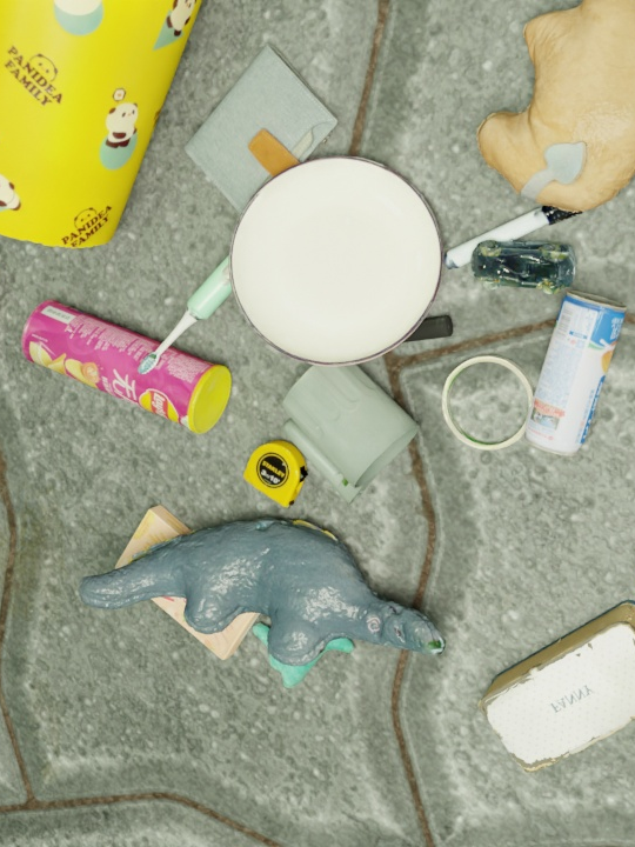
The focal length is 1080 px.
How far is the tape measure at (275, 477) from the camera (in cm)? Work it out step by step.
Endpoints: (252, 453), (302, 486)
Actual size ≈ 6.0 cm
Size in the image = √((302 - 252)² + (486 - 453)²) = 60 px
Distance = focal length × actual size / size in the image = 1080 × 6.0 / 60 = 108.0 cm
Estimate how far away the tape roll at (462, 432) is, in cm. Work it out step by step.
Endpoints: (486, 355), (486, 451)
Actual size ≈ 8.7 cm
Size in the image = 451 - 355 = 96 px
Distance = focal length × actual size / size in the image = 1080 × 8.7 / 96 = 97.9 cm
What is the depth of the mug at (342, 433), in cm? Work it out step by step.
Endpoints: (297, 378), (385, 466)
Actual size ≈ 11.7 cm
Size in the image = √((385 - 297)² + (466 - 378)²) = 124 px
Distance = focal length × actual size / size in the image = 1080 × 11.7 / 124 = 101.9 cm
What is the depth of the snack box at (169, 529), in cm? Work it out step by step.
Endpoints: (135, 529), (246, 635)
Actual size ≈ 16.0 cm
Size in the image = √((246 - 135)² + (635 - 529)²) = 153 px
Distance = focal length × actual size / size in the image = 1080 × 16.0 / 153 = 112.9 cm
